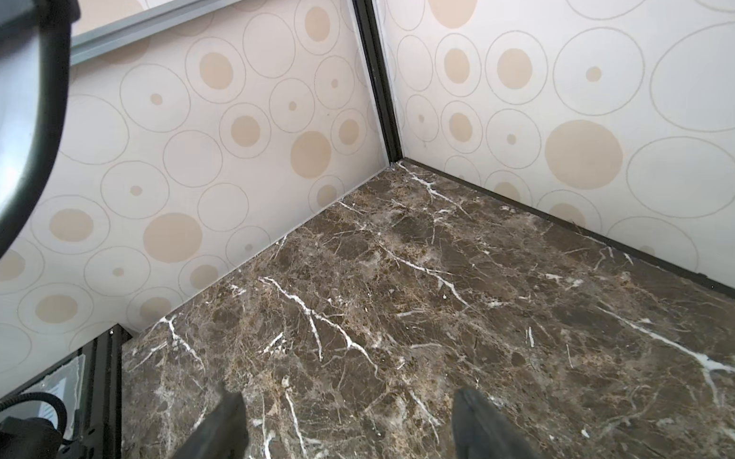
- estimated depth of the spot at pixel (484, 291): 47.4 centimeters
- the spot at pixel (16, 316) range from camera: 52.8 centimeters
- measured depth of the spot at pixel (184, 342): 54.8 centimeters
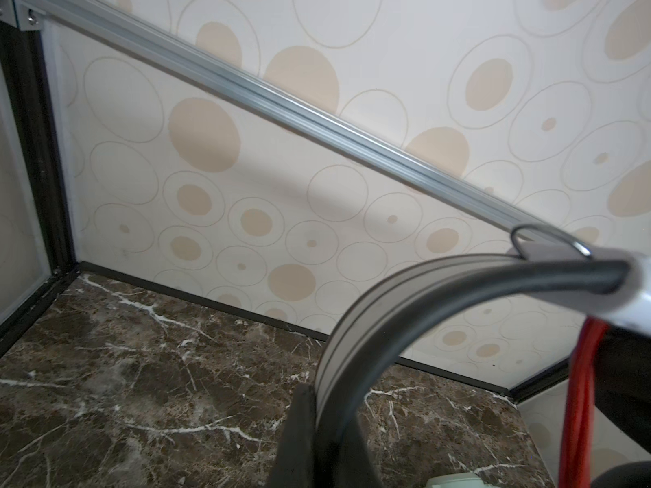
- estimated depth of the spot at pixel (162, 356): 47.2 centimeters
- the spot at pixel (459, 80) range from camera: 36.3 centimeters
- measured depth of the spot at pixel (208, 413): 44.4 centimeters
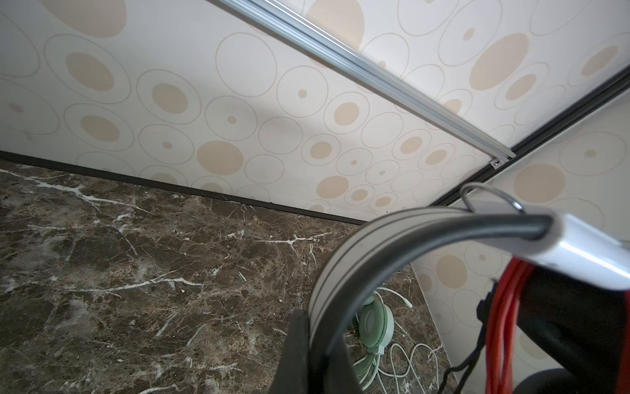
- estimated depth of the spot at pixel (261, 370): 42.7 centimeters
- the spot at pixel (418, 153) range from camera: 62.9 centimeters
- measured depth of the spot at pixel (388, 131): 55.1 centimeters
